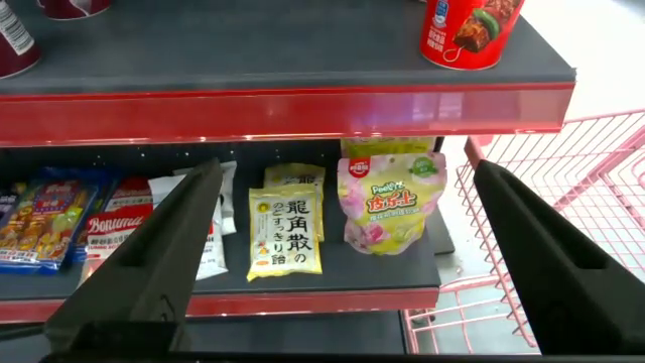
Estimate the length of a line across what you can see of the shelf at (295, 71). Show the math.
Actual size: about 42.5 cm
Edges: (27, 73), (571, 69)
Size in the image = sqrt((571 - 27)^2 + (73 - 69)^2) = 544 px
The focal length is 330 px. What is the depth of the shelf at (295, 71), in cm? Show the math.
Distance = focal length * actual size / size in the image = 330 * 42.5 / 544 = 25.8 cm
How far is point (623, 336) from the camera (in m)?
0.06
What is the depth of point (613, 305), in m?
0.07
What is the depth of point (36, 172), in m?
0.72
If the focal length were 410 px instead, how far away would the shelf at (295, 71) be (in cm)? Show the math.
Distance = focal length * actual size / size in the image = 410 * 42.5 / 544 = 32.0 cm
